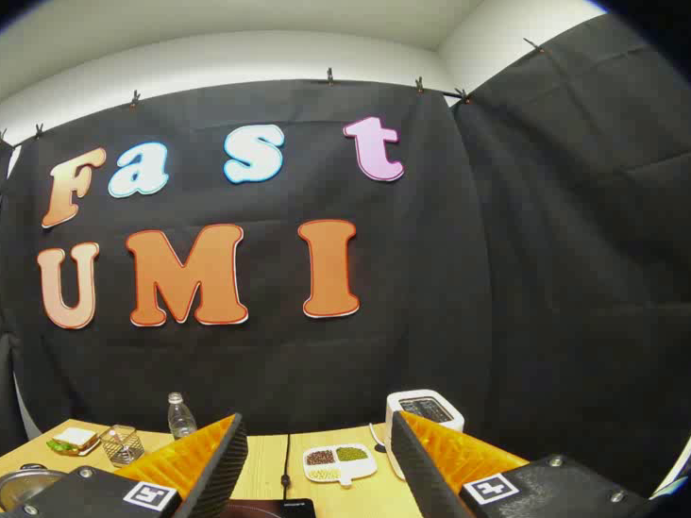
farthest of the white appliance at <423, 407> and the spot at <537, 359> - The spot at <537, 359>.
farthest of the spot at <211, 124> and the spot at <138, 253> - The spot at <211, 124>.
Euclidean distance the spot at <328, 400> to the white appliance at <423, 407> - 401 millimeters.
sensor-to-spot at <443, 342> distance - 885 millimeters.
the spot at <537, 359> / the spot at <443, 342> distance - 315 millimeters.
